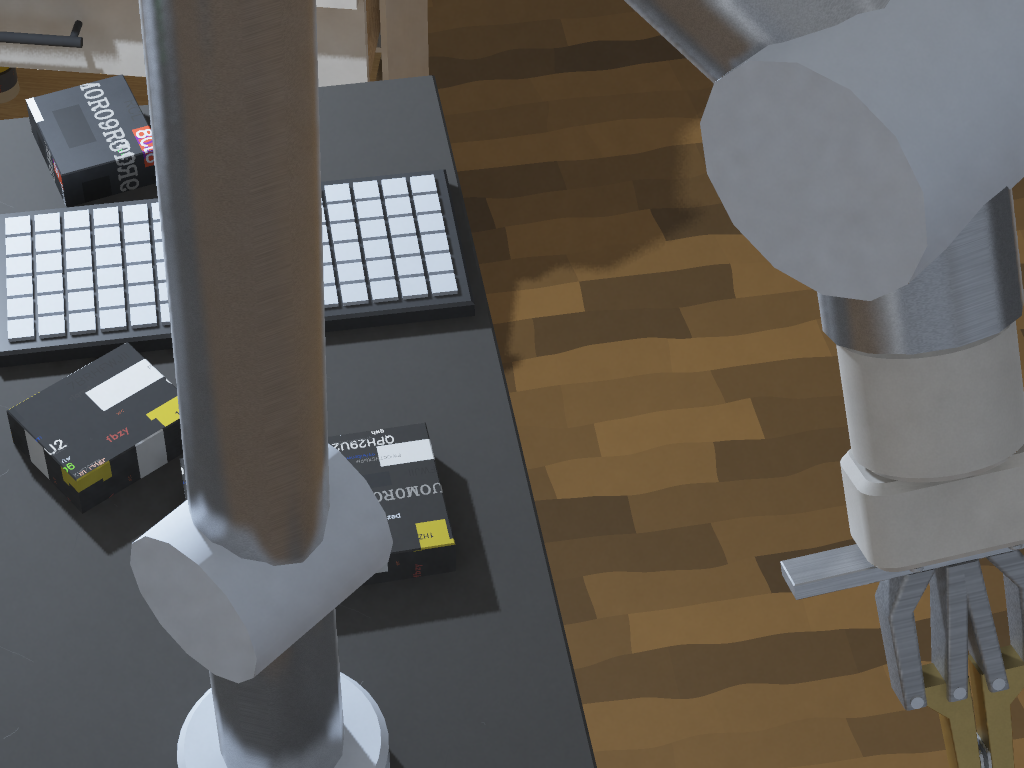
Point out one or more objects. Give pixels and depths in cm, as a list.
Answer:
- keyboard [118, 276]: 150.9 cm

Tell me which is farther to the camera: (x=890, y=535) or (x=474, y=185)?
(x=474, y=185)

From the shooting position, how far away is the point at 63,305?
1.491 meters

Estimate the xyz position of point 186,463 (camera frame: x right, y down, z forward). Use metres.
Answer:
(-0.146, 0.036, 1.063)

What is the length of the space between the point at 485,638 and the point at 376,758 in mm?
124

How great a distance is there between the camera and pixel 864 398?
764mm

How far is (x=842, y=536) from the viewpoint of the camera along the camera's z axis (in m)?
2.581

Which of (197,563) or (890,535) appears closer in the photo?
(890,535)

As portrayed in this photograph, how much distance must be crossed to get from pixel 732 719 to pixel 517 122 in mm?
952

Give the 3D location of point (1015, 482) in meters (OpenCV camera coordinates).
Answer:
(0.164, 0.032, 0.773)

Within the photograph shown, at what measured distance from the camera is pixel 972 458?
75.9 cm

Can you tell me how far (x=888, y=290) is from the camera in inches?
28.56

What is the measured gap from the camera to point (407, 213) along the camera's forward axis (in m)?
1.552

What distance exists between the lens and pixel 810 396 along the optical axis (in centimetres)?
272.2

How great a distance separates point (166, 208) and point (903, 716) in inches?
64.16

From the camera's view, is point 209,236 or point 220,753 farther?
point 220,753

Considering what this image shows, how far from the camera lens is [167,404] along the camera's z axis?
1416mm

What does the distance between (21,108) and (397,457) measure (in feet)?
4.452
